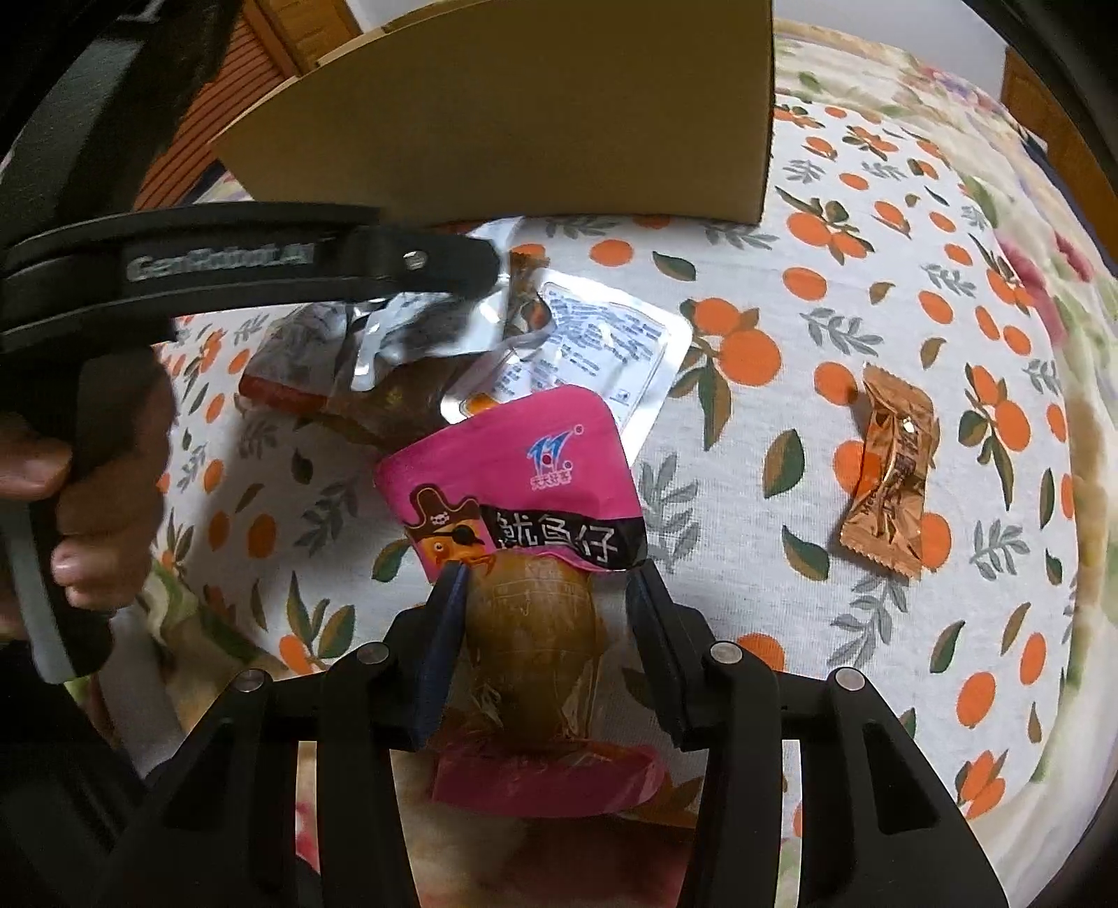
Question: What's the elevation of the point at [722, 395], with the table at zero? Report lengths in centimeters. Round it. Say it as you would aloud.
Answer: zero centimetres

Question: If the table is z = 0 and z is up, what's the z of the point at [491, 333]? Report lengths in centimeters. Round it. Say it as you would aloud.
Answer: three centimetres

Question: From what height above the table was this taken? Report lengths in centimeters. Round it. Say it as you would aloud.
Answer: thirteen centimetres

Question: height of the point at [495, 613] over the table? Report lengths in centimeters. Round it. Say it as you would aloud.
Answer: four centimetres

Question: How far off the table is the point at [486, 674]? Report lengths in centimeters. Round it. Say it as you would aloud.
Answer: four centimetres

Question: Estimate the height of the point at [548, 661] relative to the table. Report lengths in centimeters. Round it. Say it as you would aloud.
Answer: four centimetres

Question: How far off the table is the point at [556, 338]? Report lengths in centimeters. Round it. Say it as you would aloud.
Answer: two centimetres

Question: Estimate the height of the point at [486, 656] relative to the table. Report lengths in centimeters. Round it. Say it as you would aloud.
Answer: four centimetres

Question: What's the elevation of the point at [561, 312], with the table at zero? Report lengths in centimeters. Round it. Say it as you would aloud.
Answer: two centimetres

